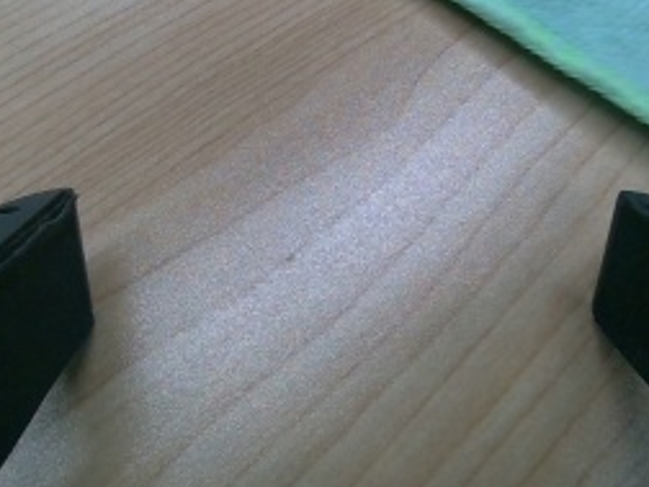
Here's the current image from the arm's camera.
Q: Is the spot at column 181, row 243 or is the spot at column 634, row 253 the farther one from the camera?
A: The spot at column 181, row 243
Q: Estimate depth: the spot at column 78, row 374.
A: 9.3 centimeters
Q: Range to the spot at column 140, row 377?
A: 9.4 centimeters
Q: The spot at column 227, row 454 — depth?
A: 9.0 centimeters
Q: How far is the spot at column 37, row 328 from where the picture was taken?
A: 7.3 centimeters
